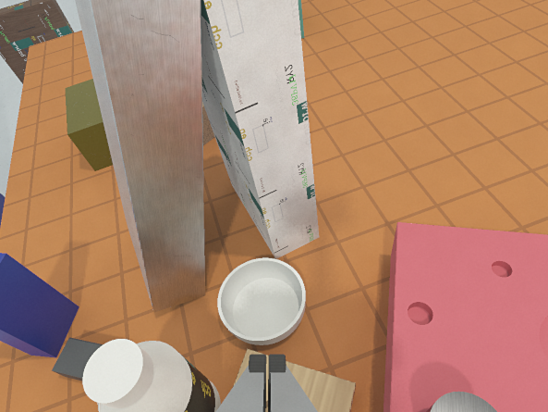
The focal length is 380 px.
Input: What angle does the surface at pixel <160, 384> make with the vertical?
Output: About 30 degrees.
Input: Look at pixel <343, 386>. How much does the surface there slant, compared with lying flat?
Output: About 0 degrees.
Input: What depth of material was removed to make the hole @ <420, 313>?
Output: About 0.3 in.
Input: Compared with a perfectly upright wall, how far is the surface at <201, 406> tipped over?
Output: About 0 degrees.
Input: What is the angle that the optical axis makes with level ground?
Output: About 51 degrees.
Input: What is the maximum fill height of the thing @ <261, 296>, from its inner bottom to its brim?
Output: About 0.8 in.
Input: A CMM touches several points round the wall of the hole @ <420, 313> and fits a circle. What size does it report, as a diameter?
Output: About 0.6 in.
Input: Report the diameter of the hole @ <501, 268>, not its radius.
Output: About 0.5 in.
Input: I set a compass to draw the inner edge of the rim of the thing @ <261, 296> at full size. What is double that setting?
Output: About 2.5 in.
